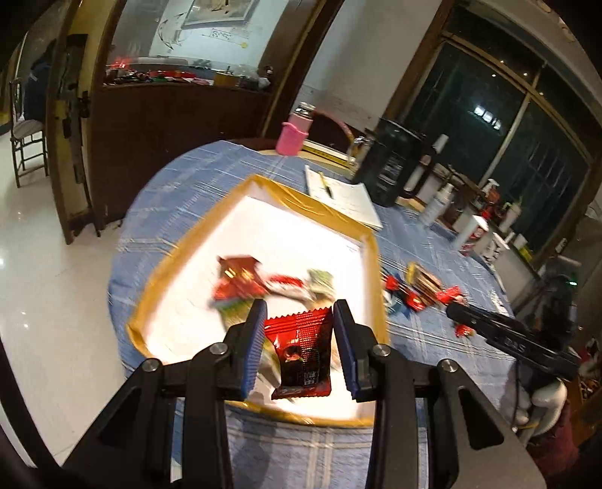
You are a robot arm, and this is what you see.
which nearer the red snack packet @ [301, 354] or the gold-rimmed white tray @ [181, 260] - The red snack packet
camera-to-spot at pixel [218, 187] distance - 0.376 metres
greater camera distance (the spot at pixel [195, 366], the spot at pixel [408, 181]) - The spot at pixel [408, 181]
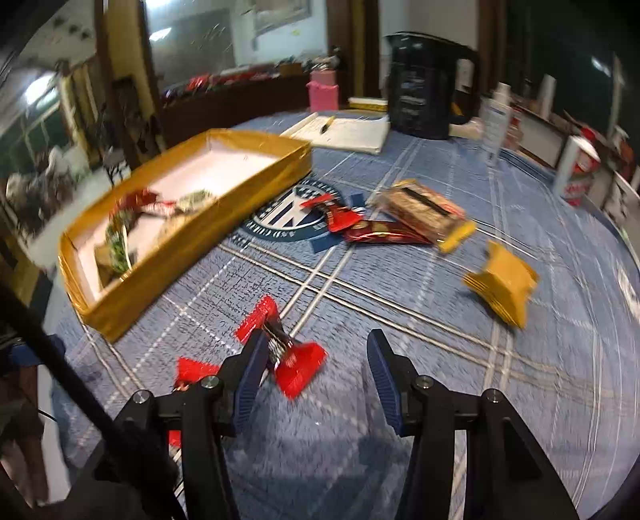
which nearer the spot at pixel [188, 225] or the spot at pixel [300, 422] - The spot at pixel [300, 422]
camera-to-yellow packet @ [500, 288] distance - 0.149 metres
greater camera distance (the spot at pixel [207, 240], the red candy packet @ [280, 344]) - The spot at pixel [207, 240]
